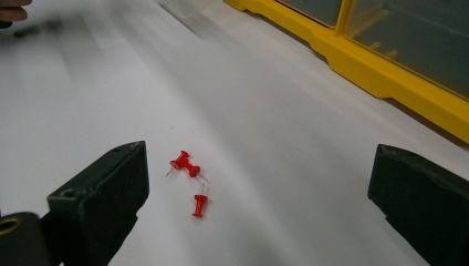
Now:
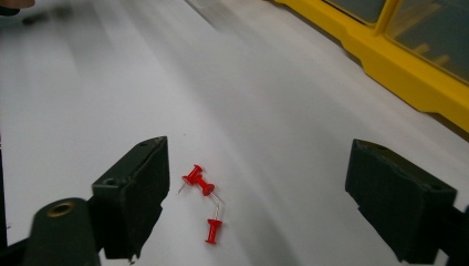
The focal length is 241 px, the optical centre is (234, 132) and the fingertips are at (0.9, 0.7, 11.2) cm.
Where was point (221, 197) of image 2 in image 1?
[206, 178]
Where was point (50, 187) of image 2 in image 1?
[42, 181]
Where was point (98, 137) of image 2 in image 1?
[91, 133]
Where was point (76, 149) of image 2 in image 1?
[69, 144]
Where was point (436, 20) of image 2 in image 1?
[386, 23]
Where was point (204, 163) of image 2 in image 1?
[190, 150]
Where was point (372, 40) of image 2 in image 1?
[334, 40]
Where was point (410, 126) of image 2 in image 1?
[370, 110]
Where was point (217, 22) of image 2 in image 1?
[199, 31]
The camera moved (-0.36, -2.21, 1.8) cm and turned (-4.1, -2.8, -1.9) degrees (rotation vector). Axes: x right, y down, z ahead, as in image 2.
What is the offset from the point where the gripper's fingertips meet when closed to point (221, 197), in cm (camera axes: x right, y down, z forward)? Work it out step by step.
Match in image 1: (206, 178)
Lens distortion: small
With the camera's turn undone = (206, 178) rotated by (4.1, 2.8, 1.9) degrees = (217, 159)
Parallax in y = 159 - 197 = -38 px
Pixels from centre = 159 - 132 = 27 px
Depth = (focal length * move down - pixels from centre * move ahead) / parallax = (241 * (-2.21) - 27 * 1.8) / (-38) = (-532.61 - 48.6) / (-38) = -581.21 / (-38) = 15.3 cm
Right of the camera = (x - centre x) * depth / focal length = (221 - 234) * 15.3 / 241 = -0.8 cm
Down from the camera = (y - centre y) * depth / focal length = (197 - 132) * 15.3 / 241 = 4.1 cm
Offset = (right, down, depth) - fingertips = (-0.8, 4.1, 15.3) - (0.9, 0.7, 11.2) = (-1.7, 3.4, 4.1) cm
Between the fingers? no
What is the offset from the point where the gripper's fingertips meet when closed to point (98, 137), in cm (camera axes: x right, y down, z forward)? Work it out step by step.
Match in image 1: (91, 133)
Lens distortion: small
With the camera's turn undone = (91, 133) rotated by (4.1, 2.8, 1.9) degrees = (106, 111)
Parallax in y = 111 - 137 = -26 px
Pixels from centre = 111 - 132 = -21 px
Depth = (focal length * move down - pixels from centre * move ahead) / parallax = (241 * (-2.21) - (-21) * 1.8) / (-26) = (-532.61 - (-37.8)) / (-26) = -494.81 / (-26) = 19.0 cm
Right of the camera = (x - centre x) * depth / focal length = (98 - 234) * 19.0 / 241 = -10.7 cm
Down from the camera = (y - centre y) * depth / focal length = (137 - 132) * 19.0 / 241 = 0.4 cm
Offset = (right, down, depth) - fingertips = (-10.7, 0.4, 19.0) - (0.9, 0.7, 11.2) = (-11.6, -0.3, 7.8) cm
Between the fingers? no
